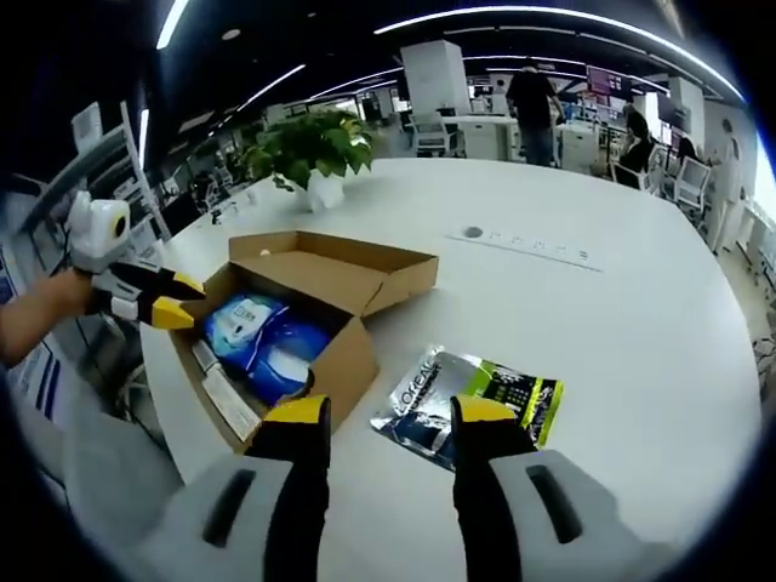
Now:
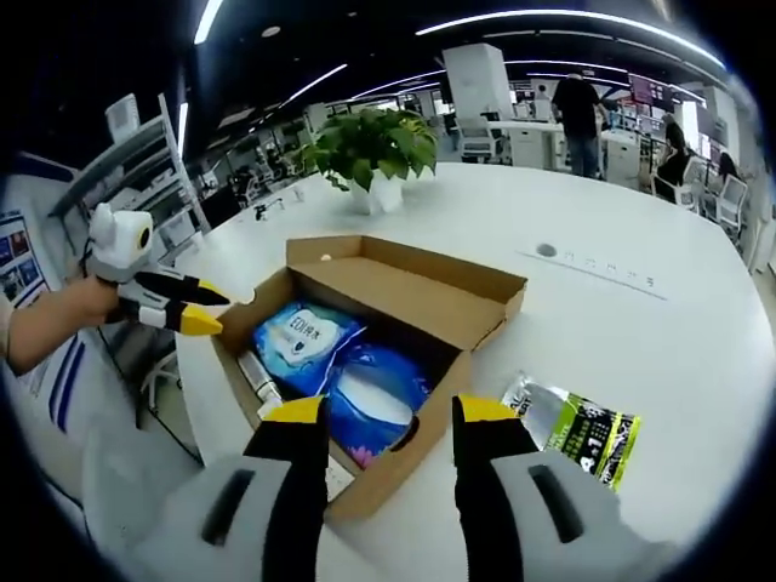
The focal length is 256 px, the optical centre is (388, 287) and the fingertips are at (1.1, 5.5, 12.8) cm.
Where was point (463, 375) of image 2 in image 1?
[359, 338]
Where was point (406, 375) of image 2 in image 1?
[317, 342]
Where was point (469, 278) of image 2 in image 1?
[376, 258]
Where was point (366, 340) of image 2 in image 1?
[290, 318]
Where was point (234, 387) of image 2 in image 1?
[188, 371]
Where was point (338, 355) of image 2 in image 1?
[266, 332]
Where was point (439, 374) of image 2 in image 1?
[332, 336]
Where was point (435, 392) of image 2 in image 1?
[327, 350]
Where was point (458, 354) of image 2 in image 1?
[350, 319]
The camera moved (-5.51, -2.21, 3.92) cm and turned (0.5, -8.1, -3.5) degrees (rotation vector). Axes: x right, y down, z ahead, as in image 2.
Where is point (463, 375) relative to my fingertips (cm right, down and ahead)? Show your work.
In image 1: (359, 338)
Lens distortion: too large to triangulate
Estimated depth ~ 18.3 cm
Right of the camera ~ 5.8 cm
Down from the camera ~ 6.8 cm
From the fingertips = (right, down, depth) - fingertips = (5.8, 6.8, 18.3) - (1.1, 5.5, 12.8) = (4.7, 1.3, 5.5) cm
Would the fingertips close on that exact spot? no
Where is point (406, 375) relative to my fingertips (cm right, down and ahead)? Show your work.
In image 1: (317, 342)
Lens distortion: too large to triangulate
Estimated depth ~ 21.4 cm
Right of the camera ~ 1.6 cm
Down from the camera ~ 7.7 cm
From the fingertips = (right, down, depth) - fingertips = (1.6, 7.7, 21.4) - (1.1, 5.5, 12.8) = (0.5, 2.2, 8.6) cm
Would the fingertips close on that exact spot? no
